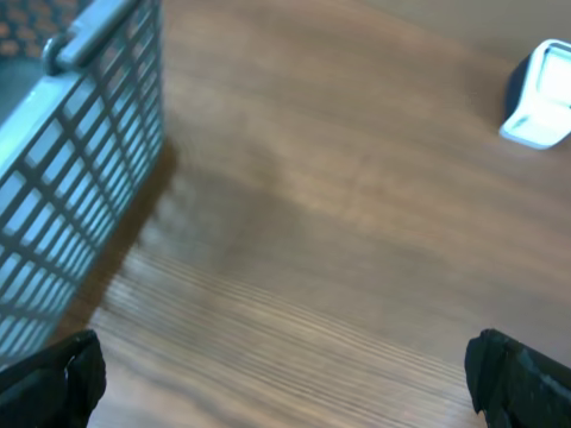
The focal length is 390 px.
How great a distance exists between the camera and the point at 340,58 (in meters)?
0.584

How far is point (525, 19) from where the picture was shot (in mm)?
578

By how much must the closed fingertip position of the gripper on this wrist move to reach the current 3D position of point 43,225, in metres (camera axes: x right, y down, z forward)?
(-0.162, -0.026, 0.163)

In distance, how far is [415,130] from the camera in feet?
1.828

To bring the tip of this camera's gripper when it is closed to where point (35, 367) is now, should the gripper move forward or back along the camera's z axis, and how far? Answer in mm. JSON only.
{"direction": "back", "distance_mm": 21}

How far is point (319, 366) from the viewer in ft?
1.371

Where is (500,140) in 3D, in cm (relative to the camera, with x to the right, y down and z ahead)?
(32.4, -11.1, 57.5)

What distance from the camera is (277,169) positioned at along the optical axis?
1.629 ft

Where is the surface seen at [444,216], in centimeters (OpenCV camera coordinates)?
(21.2, 0.4, 51.1)

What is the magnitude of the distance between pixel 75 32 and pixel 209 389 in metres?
0.335

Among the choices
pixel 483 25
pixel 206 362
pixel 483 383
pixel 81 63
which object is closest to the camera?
pixel 483 383

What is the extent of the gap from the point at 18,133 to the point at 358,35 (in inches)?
21.33

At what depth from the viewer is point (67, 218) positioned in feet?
0.947

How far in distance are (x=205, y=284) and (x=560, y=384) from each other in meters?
0.392

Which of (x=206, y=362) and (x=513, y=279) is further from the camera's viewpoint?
(x=513, y=279)

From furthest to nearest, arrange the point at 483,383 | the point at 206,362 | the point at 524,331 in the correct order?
the point at 524,331, the point at 206,362, the point at 483,383

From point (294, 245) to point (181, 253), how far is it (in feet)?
0.429

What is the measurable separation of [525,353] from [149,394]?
0.388 m

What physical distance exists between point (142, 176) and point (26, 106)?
23.0 centimetres

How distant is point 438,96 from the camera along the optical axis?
587 mm

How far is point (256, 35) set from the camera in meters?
0.574

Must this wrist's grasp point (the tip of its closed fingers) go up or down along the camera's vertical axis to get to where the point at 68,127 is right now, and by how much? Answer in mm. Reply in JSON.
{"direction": "up", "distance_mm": 85}

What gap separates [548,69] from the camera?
1.760 feet

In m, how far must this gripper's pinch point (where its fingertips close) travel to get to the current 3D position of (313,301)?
0.355

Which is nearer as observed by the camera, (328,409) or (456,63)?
(328,409)

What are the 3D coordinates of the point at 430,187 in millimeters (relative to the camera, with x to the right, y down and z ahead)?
(198, -37, 525)

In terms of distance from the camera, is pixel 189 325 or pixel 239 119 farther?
pixel 239 119
